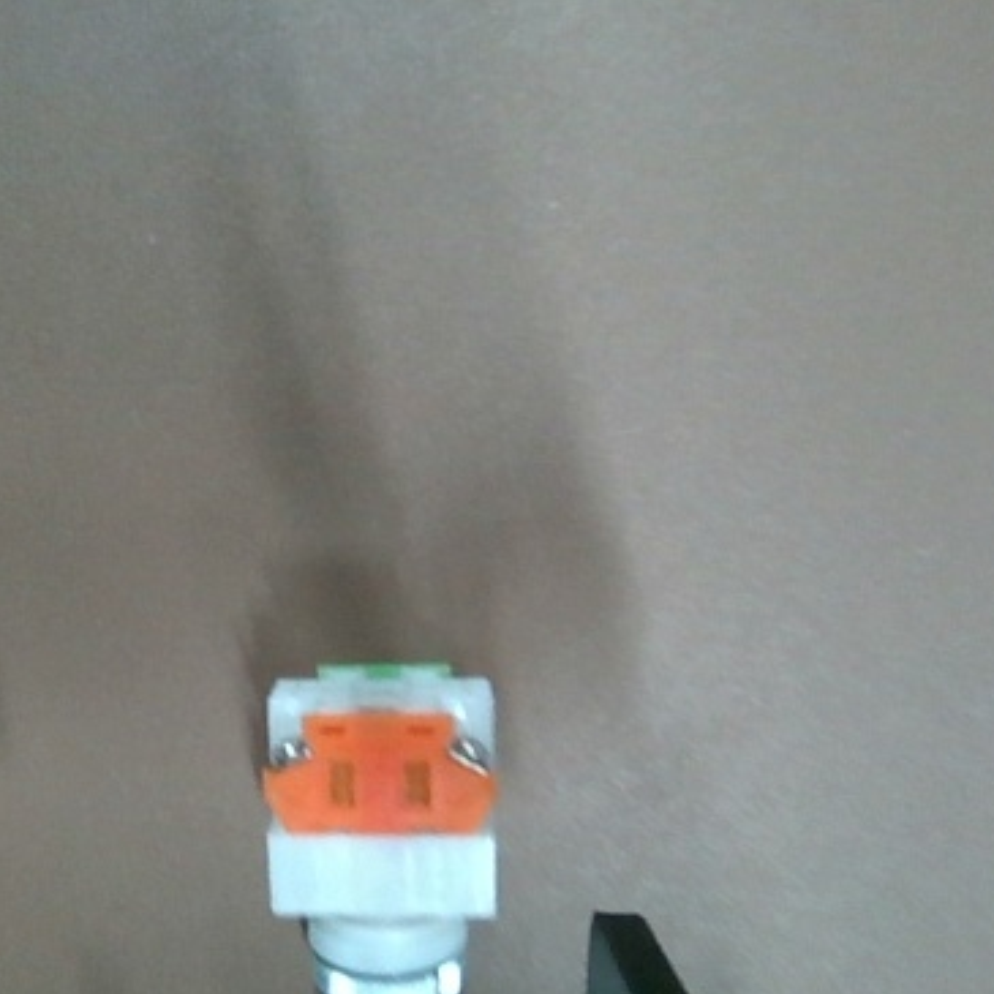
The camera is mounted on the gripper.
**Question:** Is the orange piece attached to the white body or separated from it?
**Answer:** Attached to it

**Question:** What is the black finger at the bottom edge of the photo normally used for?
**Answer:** Gripping objects

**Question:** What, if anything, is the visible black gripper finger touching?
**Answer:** The visible black finger does not appear to be touching any object.

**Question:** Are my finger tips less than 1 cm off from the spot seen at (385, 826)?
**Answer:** No.

